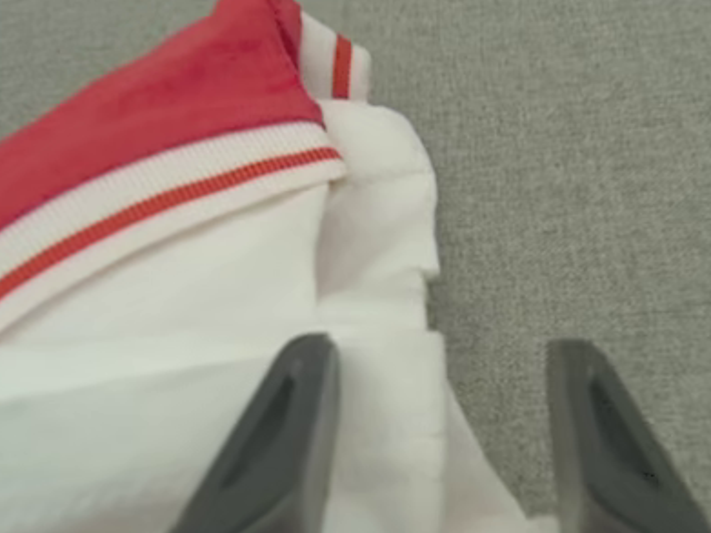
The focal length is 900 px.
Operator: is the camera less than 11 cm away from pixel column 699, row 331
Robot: no
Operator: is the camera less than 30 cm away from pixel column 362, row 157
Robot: yes
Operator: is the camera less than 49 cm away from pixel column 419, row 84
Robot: yes
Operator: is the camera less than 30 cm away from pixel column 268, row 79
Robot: yes
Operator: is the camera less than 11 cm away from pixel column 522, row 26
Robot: no
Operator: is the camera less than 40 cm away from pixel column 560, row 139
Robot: yes
